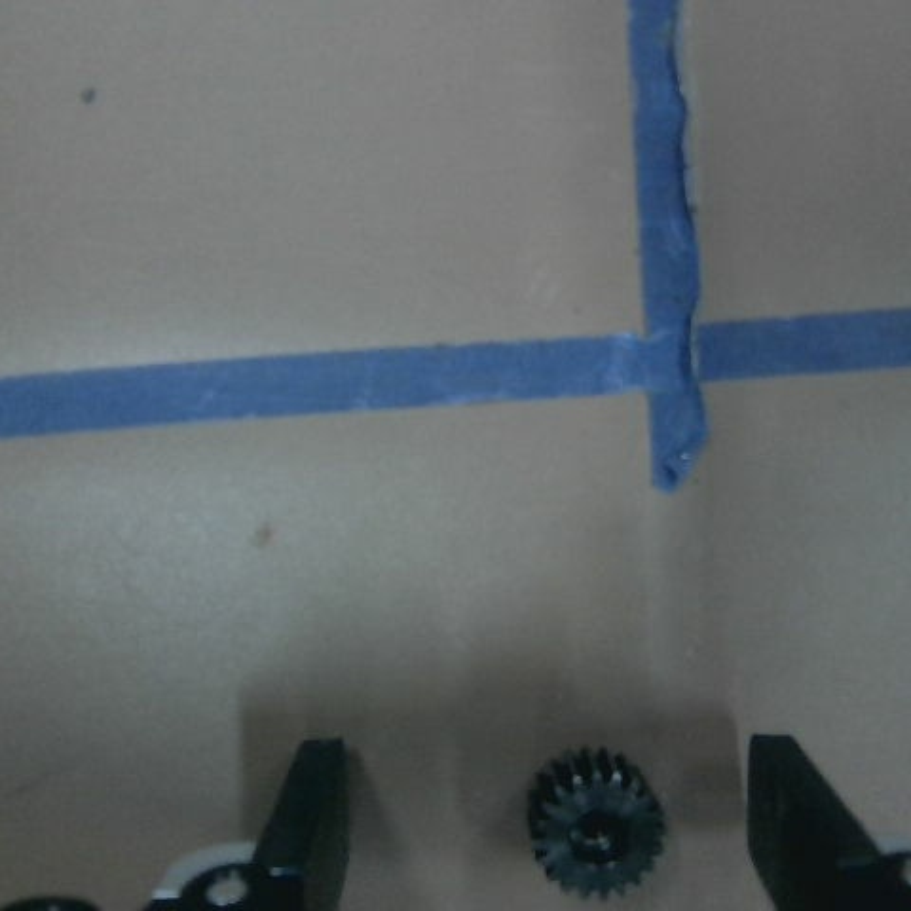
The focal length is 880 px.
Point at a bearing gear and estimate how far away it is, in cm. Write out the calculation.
Position in the image: (594, 822)
Edges: (536, 858), (649, 787)
Size in the image = √((649 − 536)² + (858 − 787)²) = 133 px
True size ≈ 2.2 cm
Distance = focal length × true size ÷ size in the image = 880 × 2.2 ÷ 133 = 14.6 cm
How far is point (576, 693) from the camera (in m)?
0.15
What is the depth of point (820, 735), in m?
0.15
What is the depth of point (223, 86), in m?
0.14
